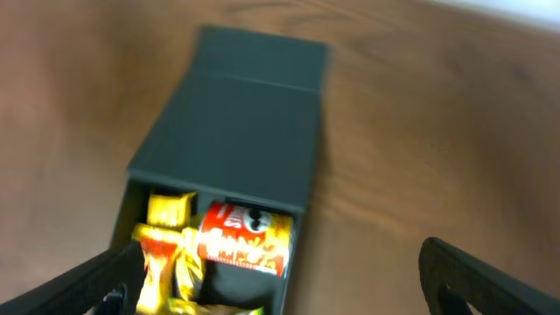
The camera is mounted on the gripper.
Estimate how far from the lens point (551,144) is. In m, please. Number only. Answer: 0.377
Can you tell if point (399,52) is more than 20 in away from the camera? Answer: nope
